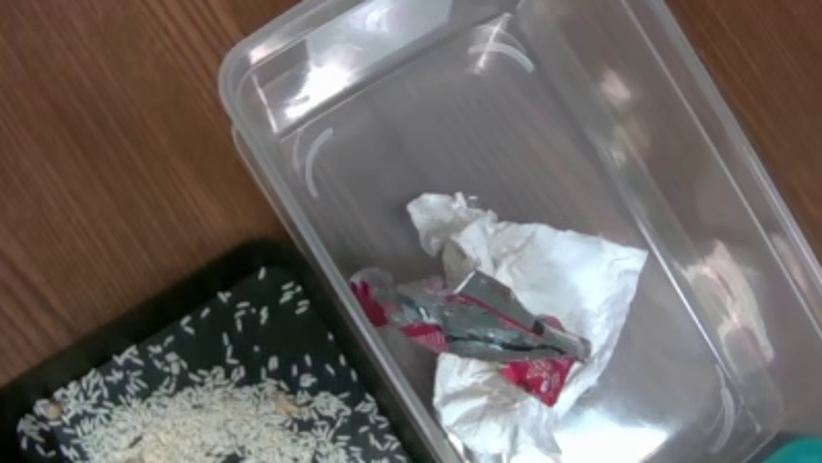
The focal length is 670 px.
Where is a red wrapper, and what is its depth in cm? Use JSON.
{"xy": [473, 327], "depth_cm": 28.6}
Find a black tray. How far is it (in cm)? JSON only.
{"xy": [1, 426], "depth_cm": 34.2}
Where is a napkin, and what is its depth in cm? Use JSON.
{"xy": [546, 280], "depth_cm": 35.8}
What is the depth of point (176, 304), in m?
0.36
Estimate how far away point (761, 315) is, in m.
0.36
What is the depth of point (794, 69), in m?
0.42
